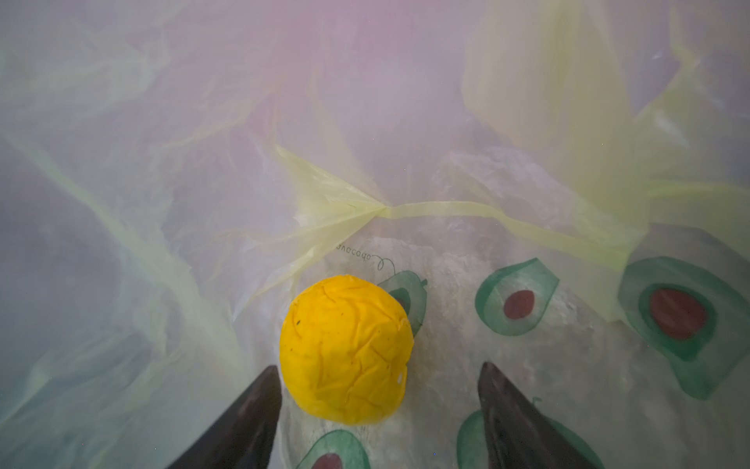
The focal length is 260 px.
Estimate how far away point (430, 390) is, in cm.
14.8
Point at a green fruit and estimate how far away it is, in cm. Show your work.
Pixel: (404, 285)
Edge pixels: (396, 274), (425, 314)
Size in the image = √((425 − 396)² + (314 − 274)²) = 49 px
True size ≈ 3.3 cm
Distance from the camera = focal length × true size ÷ size in the image = 260 × 3.3 ÷ 49 = 17.5 cm
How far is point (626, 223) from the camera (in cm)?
15.5
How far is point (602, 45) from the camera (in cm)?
22.7
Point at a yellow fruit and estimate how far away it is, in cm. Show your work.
Pixel: (347, 341)
Edge pixels: (281, 337), (407, 360)
Size in the image = √((407 − 281)² + (360 − 337)²) = 128 px
True size ≈ 6.2 cm
Distance from the camera = focal length × true size ÷ size in the image = 260 × 6.2 ÷ 128 = 12.6 cm
